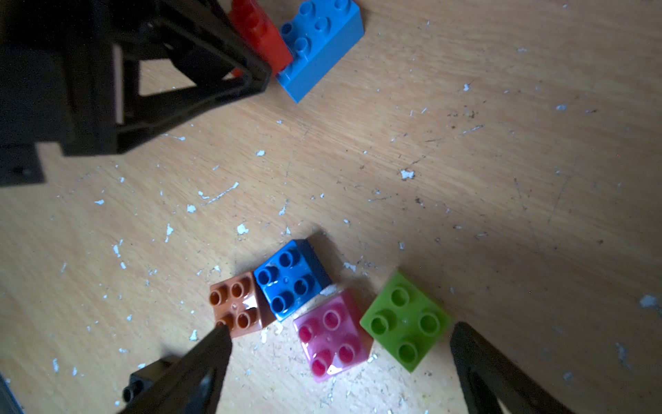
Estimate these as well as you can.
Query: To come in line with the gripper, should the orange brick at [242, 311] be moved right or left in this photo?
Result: right
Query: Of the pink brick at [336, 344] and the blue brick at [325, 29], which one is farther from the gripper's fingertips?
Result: blue brick
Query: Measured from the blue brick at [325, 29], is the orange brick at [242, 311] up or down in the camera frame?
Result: down
